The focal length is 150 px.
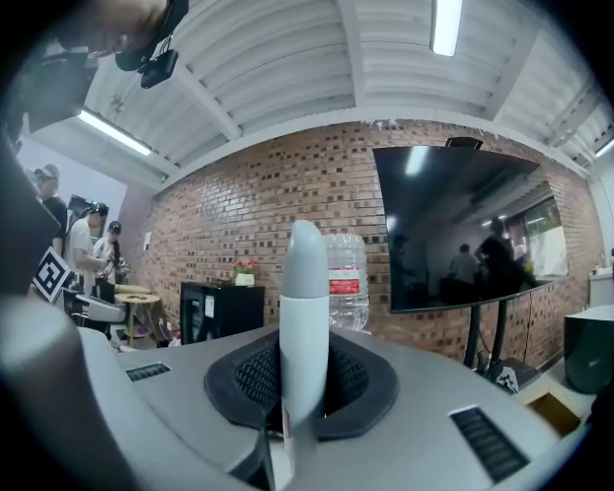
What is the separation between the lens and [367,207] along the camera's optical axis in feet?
3.218

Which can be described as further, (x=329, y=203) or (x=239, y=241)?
(x=239, y=241)

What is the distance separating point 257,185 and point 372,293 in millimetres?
1294

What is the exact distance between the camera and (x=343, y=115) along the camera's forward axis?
1232 mm

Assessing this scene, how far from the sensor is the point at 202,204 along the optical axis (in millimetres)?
1510

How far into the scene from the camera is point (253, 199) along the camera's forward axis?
1279 millimetres

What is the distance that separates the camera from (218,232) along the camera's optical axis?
4.363ft

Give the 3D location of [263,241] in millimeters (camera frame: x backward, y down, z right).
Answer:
(-1156, -35, -347)

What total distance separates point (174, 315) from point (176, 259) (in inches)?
26.65

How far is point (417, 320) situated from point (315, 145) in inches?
62.39

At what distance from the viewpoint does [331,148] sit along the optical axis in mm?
1169

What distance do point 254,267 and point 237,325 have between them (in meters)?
0.478

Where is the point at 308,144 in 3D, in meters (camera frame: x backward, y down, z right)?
(-1.249, -0.948, 0.014)

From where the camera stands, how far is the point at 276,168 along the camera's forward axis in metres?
1.282

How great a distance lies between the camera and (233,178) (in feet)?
4.700

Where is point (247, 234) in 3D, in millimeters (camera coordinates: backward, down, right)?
(-1217, -96, -505)

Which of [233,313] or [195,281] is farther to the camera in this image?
[195,281]

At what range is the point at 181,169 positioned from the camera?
2003 millimetres

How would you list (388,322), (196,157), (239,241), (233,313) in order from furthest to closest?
(196,157) → (239,241) → (388,322) → (233,313)

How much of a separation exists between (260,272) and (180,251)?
4.063 ft

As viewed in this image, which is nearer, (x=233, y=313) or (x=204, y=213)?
(x=233, y=313)

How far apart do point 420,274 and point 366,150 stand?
3.538 feet

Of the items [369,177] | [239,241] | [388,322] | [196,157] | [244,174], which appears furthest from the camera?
[196,157]
